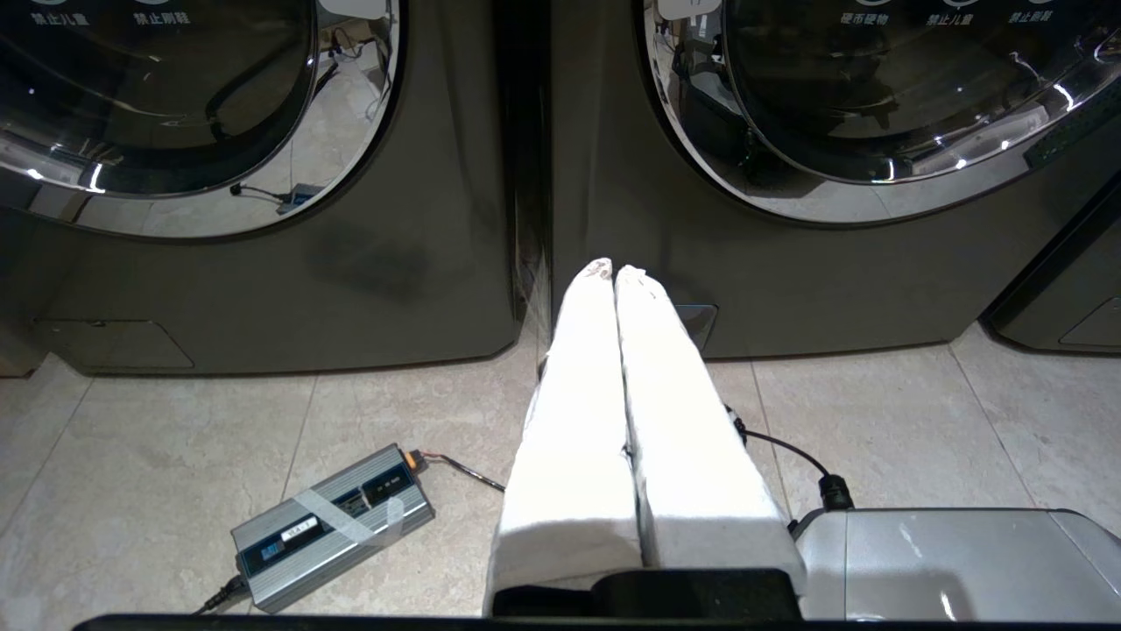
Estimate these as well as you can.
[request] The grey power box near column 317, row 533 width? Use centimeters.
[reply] approx. 10.6 centimeters
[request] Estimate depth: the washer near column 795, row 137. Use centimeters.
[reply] approx. 57.5 centimeters
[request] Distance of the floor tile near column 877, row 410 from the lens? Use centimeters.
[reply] approx. 84.9 centimeters
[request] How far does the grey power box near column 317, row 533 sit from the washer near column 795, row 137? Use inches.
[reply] approx. 26.8 inches
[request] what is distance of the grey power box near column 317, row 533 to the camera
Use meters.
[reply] approx. 0.672 meters
